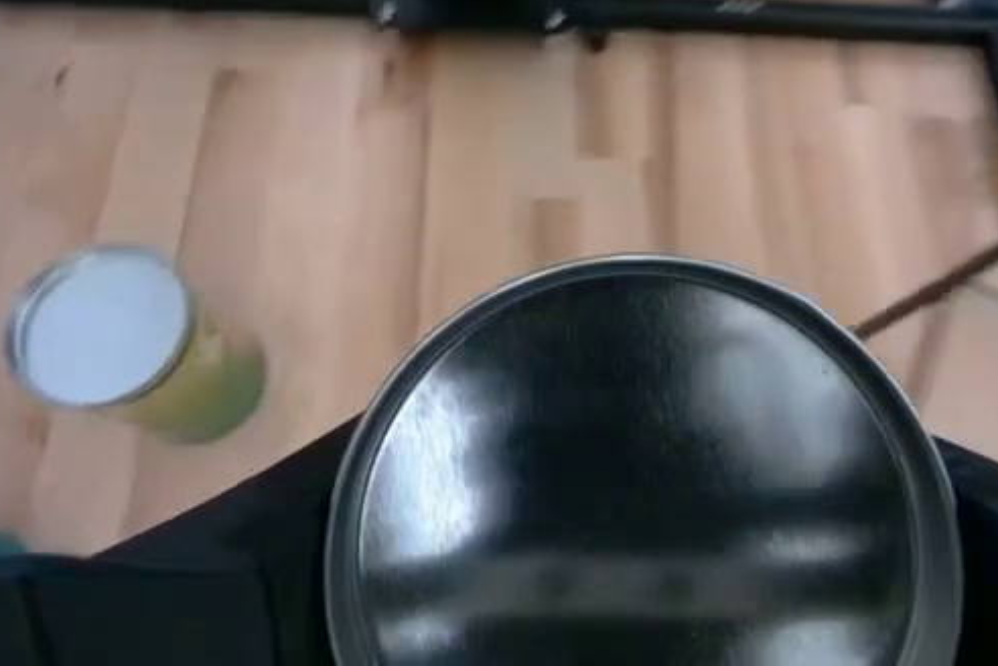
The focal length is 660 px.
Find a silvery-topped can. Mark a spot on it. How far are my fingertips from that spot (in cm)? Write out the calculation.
Where the fingertips would meet: pixel (622, 418), depth ≈ 10.9 cm
Silvery-topped can: pixel (118, 344), depth ≈ 25.5 cm
Ahead = object depth − fingertip depth = 25.5 − 10.9 = 14.6 cm
Right of the fingertips ≈ -18.2 cm
Down from the fingertips ≈ -0.4 cm
Total distance = √(ahead² + right² + down²) = √(14.6² + (-18.2)² + (-0.4)²) = 23.3 cm
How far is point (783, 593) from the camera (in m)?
0.07
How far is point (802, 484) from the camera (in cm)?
7.6
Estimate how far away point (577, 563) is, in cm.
7.6
